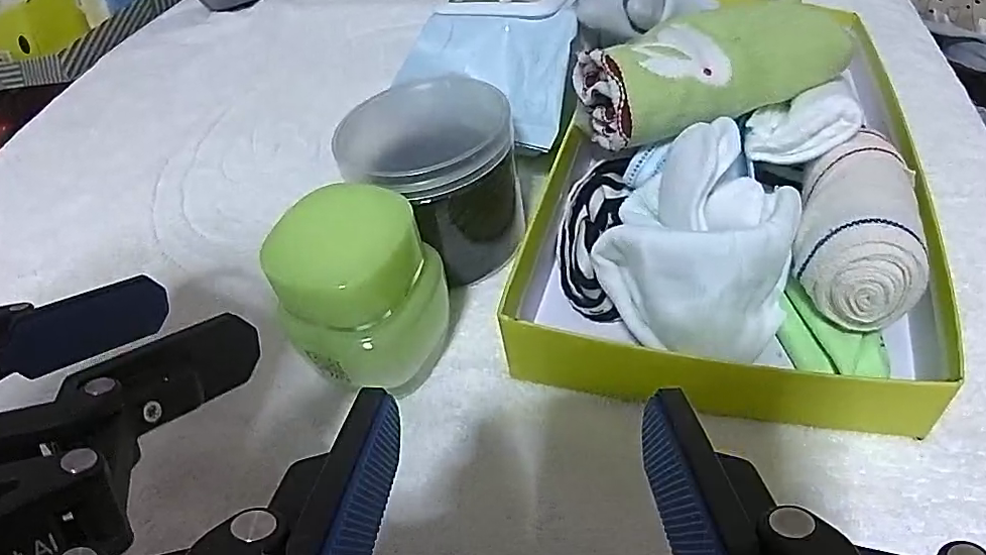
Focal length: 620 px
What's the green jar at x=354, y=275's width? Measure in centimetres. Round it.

Maybe 6 centimetres.

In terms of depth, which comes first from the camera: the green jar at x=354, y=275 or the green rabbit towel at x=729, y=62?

The green jar is nearer the lens.

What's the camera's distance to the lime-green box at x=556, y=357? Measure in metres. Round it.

The depth is 0.19 metres.

